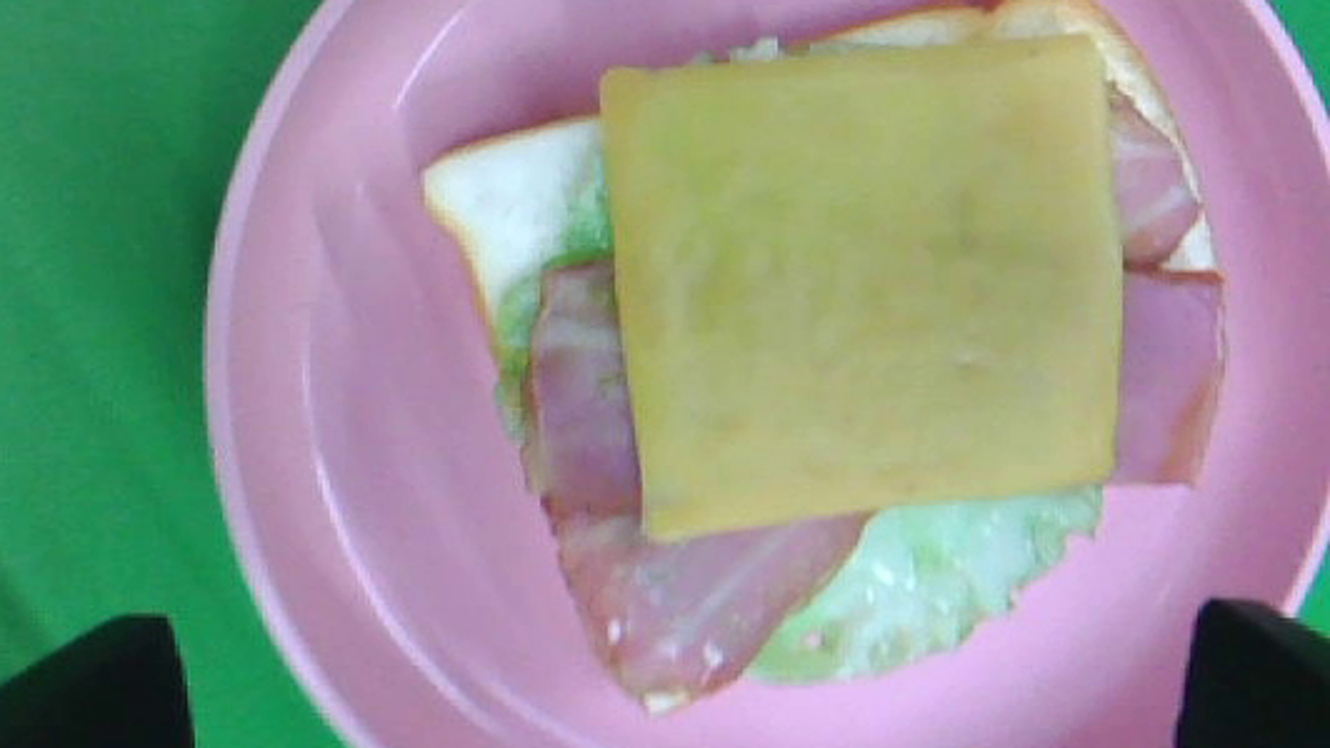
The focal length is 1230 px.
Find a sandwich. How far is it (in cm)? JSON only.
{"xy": [848, 301], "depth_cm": 21.5}
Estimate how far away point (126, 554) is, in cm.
23.2
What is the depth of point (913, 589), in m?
0.23
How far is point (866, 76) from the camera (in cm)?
21.0
